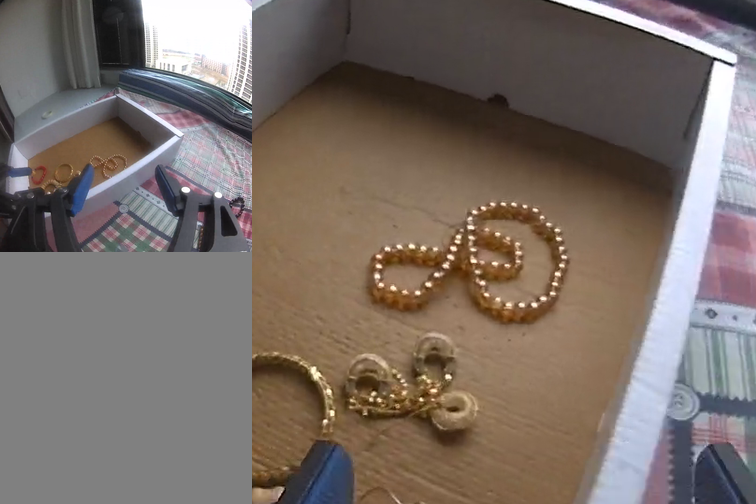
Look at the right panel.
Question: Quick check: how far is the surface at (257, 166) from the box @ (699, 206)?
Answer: 28.0 centimeters

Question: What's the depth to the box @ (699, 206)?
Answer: 24.4 centimeters

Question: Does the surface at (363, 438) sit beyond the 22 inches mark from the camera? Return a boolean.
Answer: False

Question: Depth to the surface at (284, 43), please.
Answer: 37.4 centimeters

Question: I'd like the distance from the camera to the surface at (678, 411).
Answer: 28.4 centimeters

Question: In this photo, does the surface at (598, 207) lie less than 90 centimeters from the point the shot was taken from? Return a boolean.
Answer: True

